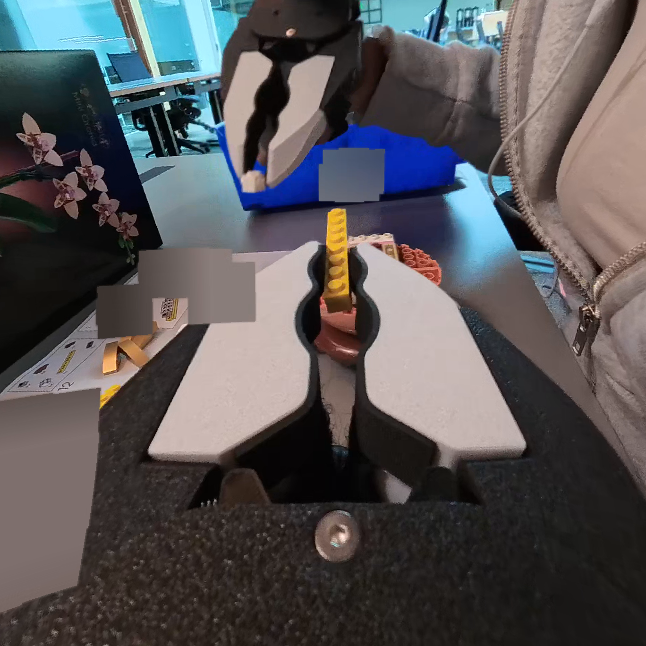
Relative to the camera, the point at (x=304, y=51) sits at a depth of 9.2 in.
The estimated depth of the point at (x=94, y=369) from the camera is 10.5 in.
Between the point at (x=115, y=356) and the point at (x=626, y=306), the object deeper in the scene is the point at (x=115, y=356).
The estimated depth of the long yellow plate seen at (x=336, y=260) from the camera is 5.0 in.
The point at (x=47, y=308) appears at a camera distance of 11.9 in.
